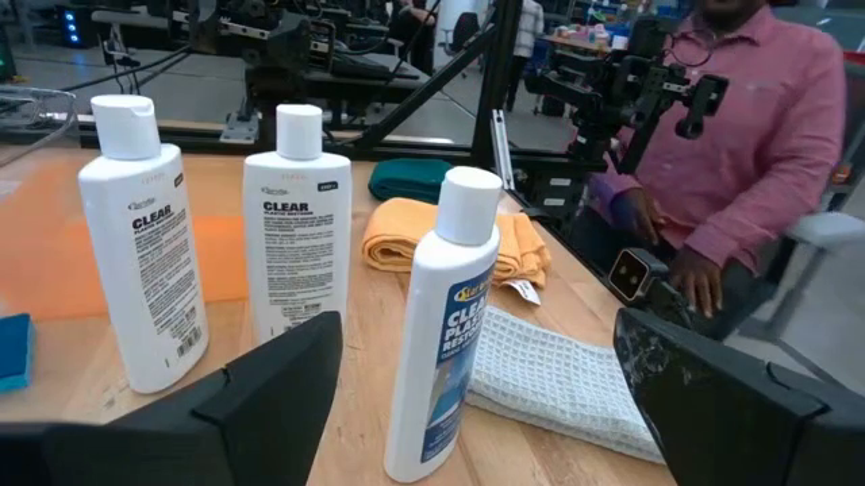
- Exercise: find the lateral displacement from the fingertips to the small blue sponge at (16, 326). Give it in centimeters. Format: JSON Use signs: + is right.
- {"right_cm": -28.9}
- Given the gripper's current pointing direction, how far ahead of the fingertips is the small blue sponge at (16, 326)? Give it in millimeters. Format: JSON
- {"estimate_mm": 154}
